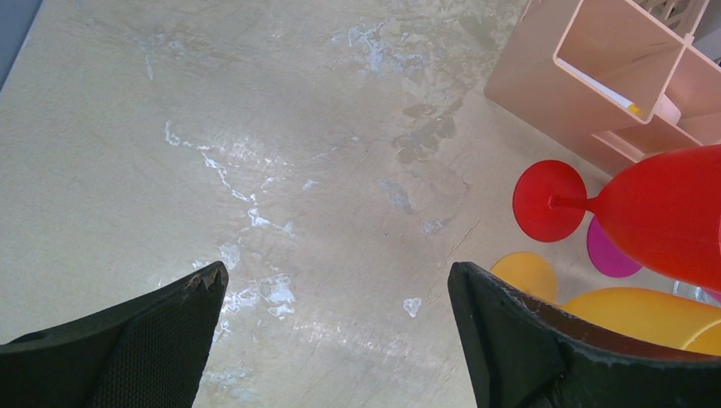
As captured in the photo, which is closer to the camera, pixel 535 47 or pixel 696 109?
pixel 535 47

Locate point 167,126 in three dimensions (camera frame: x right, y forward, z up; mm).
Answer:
(-142, 272, 57)

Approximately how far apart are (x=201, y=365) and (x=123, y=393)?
0.04 meters

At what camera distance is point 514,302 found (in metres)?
0.10

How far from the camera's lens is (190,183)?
0.28m

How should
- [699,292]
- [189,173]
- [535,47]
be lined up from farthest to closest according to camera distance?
[699,292], [189,173], [535,47]

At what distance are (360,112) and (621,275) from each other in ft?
0.96

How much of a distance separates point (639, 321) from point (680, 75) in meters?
0.20

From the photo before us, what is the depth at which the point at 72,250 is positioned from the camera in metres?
0.27

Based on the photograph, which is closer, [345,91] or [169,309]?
[169,309]

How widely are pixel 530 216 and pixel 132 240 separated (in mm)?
324

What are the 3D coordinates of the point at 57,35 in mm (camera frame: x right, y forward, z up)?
(-211, 257, 117)

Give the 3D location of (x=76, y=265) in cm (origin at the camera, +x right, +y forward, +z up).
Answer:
(-20.6, 26.6, -4.4)

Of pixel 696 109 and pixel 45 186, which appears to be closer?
pixel 45 186

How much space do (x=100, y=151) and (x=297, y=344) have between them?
206 millimetres

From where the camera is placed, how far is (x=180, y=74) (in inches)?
10.71

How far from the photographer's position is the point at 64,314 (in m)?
0.27

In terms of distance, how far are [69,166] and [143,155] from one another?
5.0 cm

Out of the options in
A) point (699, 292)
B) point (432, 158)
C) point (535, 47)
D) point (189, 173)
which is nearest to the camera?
point (535, 47)

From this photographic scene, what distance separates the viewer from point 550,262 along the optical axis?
1.094ft

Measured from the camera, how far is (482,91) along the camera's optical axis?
0.31m

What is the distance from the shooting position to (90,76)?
0.26 meters

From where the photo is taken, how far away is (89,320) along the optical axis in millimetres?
88
